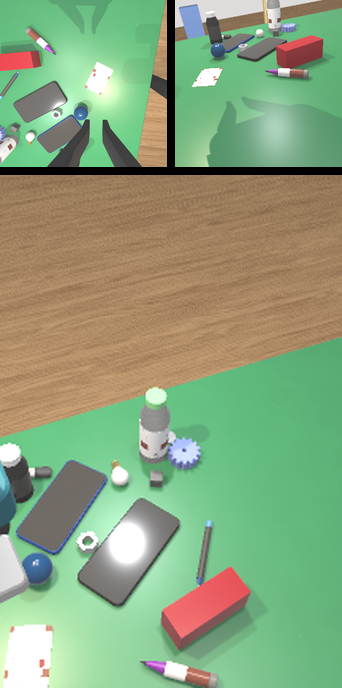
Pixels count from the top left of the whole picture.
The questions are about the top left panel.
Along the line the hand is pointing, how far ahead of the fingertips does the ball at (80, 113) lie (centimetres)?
22.8 cm forward.

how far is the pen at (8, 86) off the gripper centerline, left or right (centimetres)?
Approximately 26.3 cm left.

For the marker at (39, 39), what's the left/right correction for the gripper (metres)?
Maybe 0.155 m left.

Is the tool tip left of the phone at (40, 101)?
No

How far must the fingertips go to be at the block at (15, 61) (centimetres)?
roughly 31.3 cm

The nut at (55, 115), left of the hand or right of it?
The nut at (55, 115)? left.

